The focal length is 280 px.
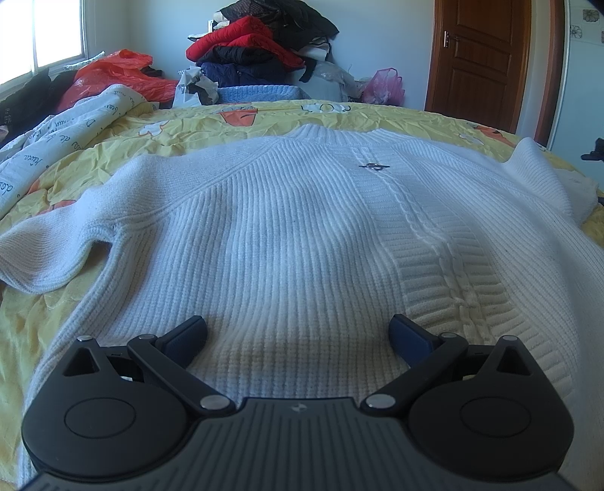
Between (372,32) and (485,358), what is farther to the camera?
(372,32)

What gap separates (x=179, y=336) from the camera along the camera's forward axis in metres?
0.108

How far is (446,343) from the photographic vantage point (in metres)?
0.085

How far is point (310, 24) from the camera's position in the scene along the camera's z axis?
4.828ft

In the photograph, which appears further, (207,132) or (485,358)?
(207,132)

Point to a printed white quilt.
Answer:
(56,132)

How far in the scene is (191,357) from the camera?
0.120 metres

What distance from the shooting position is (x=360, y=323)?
0.141 m

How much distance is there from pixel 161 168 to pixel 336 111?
1.248 feet

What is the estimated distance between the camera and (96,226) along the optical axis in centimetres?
16.8

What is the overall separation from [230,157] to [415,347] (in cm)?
27.4

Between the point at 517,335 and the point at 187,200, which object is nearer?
the point at 517,335

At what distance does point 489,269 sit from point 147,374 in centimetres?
21.7

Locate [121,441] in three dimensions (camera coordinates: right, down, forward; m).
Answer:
(-0.036, 0.039, 0.040)

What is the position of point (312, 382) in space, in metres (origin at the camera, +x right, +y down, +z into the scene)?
(0.007, 0.059, 0.118)

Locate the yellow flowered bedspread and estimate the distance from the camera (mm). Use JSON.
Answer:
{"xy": [113, 128], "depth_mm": 443}

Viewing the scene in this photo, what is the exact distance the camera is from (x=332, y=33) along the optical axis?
5.377 feet

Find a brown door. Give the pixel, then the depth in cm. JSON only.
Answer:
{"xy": [479, 56], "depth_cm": 147.4}

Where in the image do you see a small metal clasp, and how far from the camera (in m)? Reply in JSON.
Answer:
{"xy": [373, 166], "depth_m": 0.303}

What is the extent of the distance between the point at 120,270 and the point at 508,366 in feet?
0.678

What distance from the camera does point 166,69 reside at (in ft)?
6.452

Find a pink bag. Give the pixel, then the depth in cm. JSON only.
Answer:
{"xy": [384, 87], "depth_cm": 165.1}

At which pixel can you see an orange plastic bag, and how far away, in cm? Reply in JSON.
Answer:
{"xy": [116, 76], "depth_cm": 62.4}
